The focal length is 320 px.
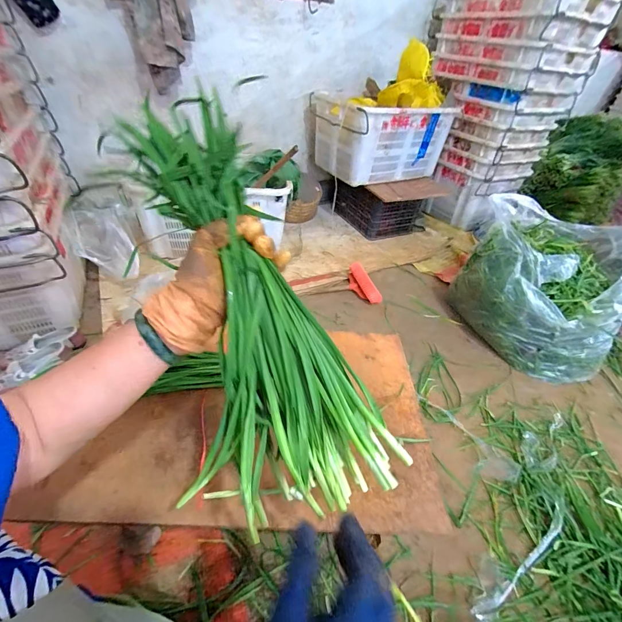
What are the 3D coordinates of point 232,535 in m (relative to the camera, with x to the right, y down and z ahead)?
(-0.170, 0.487, 0.701)

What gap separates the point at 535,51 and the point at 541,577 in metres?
1.847

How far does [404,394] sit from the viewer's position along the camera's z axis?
2.080ft

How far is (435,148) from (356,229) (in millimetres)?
556

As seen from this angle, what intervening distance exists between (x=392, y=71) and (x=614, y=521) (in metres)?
2.076

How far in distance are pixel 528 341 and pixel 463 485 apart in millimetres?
538

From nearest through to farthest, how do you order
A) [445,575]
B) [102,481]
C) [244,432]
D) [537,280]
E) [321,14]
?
[244,432] → [102,481] → [445,575] → [537,280] → [321,14]

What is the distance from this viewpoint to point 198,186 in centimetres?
32.1

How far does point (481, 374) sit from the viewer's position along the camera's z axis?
1.108 metres

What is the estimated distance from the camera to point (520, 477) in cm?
84.7

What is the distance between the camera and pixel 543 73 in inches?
54.82

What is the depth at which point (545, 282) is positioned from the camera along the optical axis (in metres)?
1.037

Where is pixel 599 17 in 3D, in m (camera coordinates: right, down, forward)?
(1.213, -1.232, 1.353)

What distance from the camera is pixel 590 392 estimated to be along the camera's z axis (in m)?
1.095

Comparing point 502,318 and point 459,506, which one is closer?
point 459,506

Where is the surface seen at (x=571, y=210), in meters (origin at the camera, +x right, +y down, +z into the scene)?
(1.559, -0.602, 1.926)

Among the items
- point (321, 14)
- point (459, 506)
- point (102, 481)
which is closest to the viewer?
point (102, 481)

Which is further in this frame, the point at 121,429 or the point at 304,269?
the point at 304,269

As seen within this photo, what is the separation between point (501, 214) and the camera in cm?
108.5

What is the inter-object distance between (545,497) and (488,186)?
1.474 m

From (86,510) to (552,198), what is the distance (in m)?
2.579

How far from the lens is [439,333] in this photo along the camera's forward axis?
1.248 metres

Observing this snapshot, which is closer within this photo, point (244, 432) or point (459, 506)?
point (244, 432)
